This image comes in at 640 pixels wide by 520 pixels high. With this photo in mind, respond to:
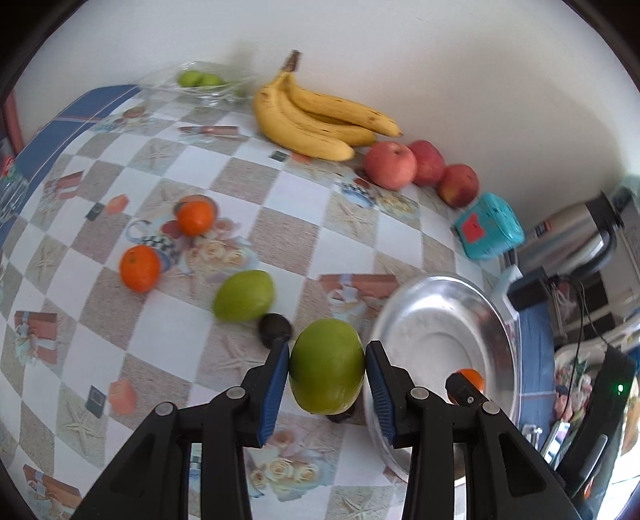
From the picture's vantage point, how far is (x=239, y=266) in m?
0.218

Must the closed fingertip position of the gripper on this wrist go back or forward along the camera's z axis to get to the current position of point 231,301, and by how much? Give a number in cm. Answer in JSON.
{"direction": "forward", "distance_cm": 4.4}

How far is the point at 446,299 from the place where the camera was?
27.1 cm

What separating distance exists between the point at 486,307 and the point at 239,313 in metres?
0.288

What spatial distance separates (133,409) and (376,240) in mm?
302

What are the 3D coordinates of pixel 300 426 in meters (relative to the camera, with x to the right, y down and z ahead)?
(-0.020, 0.119, 0.178)

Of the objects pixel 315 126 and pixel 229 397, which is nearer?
pixel 229 397

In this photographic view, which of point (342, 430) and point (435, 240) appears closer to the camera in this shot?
point (342, 430)

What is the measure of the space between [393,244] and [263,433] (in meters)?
0.262

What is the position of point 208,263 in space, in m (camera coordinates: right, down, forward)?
(-0.107, -0.017, 0.209)

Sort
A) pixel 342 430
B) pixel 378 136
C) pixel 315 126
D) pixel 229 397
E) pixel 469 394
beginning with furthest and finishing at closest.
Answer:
pixel 378 136 → pixel 315 126 → pixel 342 430 → pixel 469 394 → pixel 229 397

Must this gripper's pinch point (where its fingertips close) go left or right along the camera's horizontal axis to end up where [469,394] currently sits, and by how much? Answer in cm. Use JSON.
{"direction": "right", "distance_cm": 10.3}

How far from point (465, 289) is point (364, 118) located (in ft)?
0.908

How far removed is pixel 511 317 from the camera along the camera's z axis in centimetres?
28.8

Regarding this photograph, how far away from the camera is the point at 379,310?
0.245m

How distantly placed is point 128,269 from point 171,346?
73 mm

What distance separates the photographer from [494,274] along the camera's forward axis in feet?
1.154

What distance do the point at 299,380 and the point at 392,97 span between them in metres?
0.437

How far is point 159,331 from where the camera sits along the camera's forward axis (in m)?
0.170

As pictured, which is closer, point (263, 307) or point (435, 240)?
point (263, 307)

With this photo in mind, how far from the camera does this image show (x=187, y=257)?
8.00 inches

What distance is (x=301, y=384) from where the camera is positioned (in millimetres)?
104

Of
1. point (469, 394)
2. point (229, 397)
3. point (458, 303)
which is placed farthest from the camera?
point (458, 303)

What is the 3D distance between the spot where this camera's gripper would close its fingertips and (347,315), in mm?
104

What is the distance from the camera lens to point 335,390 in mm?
101

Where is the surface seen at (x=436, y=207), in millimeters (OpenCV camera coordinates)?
(183, -122, 360)

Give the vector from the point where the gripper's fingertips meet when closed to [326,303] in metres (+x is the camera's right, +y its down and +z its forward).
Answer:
(0.002, -0.014, 0.099)
